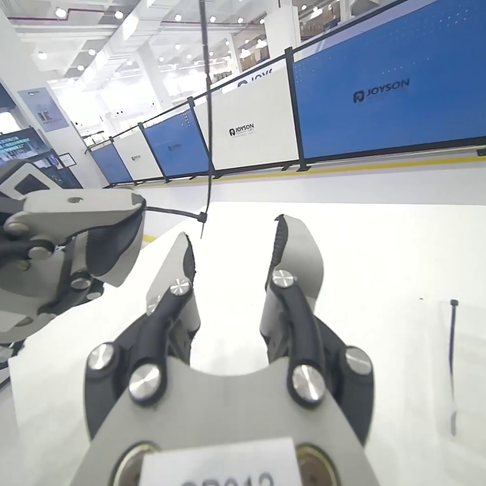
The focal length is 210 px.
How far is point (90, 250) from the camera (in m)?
0.146
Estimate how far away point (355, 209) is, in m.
0.422
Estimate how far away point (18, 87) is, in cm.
262.8
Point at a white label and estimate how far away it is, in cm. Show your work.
Position in the image: (261, 468)
Opposite edges: (141, 467), (297, 467)
Apparent span = 297 - 141 = 156 px
Actual span: about 3.3 cm
Depth = focal length * actual span / apparent span = 210 * 3.3 / 156 = 4.4 cm
